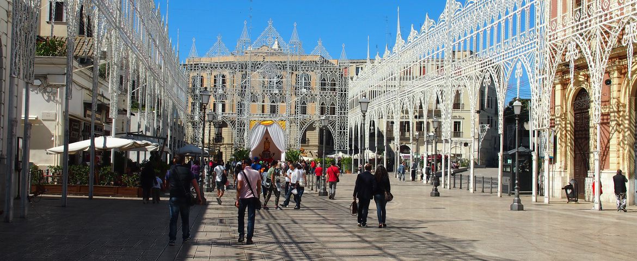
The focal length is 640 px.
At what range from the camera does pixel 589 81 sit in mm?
23141

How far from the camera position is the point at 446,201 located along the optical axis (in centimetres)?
2366

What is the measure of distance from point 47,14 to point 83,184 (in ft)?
48.5

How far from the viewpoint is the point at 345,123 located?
63500 mm

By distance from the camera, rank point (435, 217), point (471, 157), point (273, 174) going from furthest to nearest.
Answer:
point (471, 157) > point (273, 174) > point (435, 217)

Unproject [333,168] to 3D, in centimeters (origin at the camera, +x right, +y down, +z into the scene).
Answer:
(56, 144, 2391)

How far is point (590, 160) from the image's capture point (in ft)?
75.4

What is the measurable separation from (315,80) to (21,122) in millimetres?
44494

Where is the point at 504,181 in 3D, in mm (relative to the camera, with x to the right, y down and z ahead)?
(8679, 2395, 29672)

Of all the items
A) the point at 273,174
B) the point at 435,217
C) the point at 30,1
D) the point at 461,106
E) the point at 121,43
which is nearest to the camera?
the point at 30,1

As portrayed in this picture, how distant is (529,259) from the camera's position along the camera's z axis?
937 centimetres

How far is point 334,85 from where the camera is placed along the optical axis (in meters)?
70.0

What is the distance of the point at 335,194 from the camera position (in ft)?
92.9

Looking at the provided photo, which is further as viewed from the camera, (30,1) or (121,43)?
(121,43)

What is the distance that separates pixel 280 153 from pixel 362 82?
19.1 meters

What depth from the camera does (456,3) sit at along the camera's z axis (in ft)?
102

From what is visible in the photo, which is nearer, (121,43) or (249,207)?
(249,207)

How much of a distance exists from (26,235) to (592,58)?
16.8 meters

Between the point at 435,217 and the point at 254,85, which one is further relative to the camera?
the point at 254,85

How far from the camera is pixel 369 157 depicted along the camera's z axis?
57.9 m

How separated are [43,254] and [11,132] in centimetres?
448

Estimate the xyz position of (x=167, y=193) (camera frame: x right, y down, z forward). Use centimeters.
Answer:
(-602, 253, 2539)

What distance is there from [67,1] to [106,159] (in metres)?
13.5
